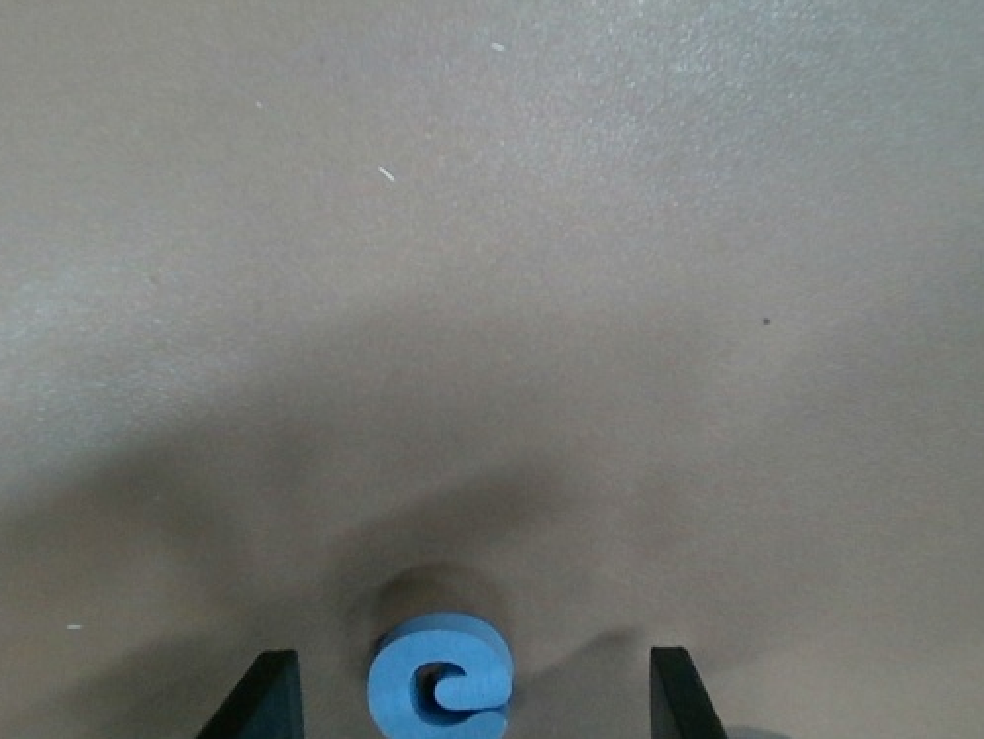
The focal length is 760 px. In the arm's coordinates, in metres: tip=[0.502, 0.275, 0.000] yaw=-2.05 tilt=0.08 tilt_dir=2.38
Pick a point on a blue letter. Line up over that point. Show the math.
Blue letter: pixel (443, 685)
Spot straight below the gripper: (473, 675)
Error right in the image ≈ -0.007 m
Error up in the image ≈ -0.002 m
Image right, in the arm's axes = (cos(yaw), sin(yaw)) = (cos(-2.05), sin(-2.05)) = (-0.461, -0.887)
Image up, in the arm's axes = (-sin(yaw), cos(yaw)) = (0.887, -0.461)
Move = error right × image right + error up × image up = -0.007 × (-0.461, -0.887) + (-0.002) × (0.887, -0.461) = (0.001, 0.007) m
Target = tip + move = (0.502, 0.275) + (0.001, 0.007) = (0.503, 0.282) m
Length of the move = √(0.001² + 0.007²) = 0.007 m
Lined up to begin with (within 0.02 m)? 0.007 < 0.02, so yes
